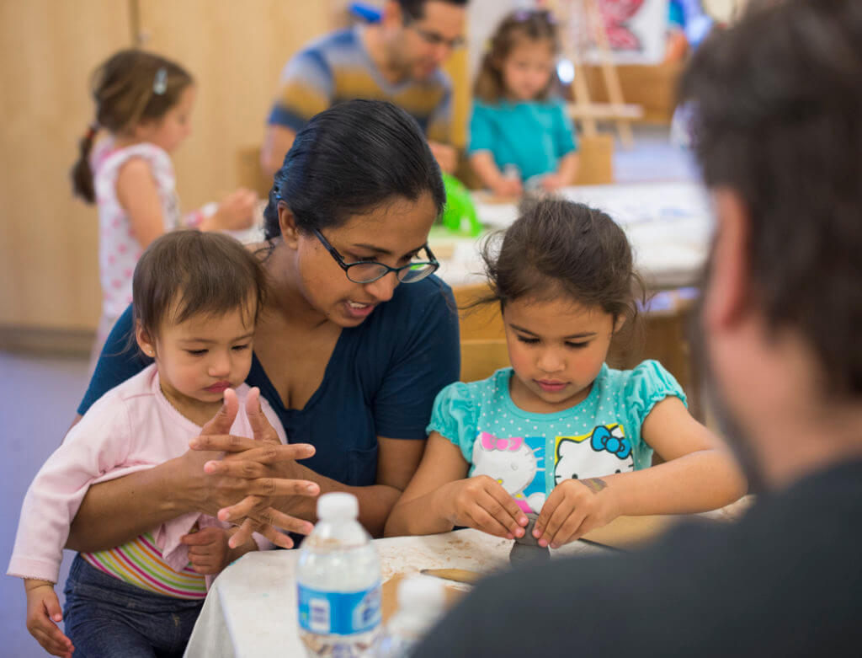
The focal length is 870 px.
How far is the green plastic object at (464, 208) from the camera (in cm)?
310.4
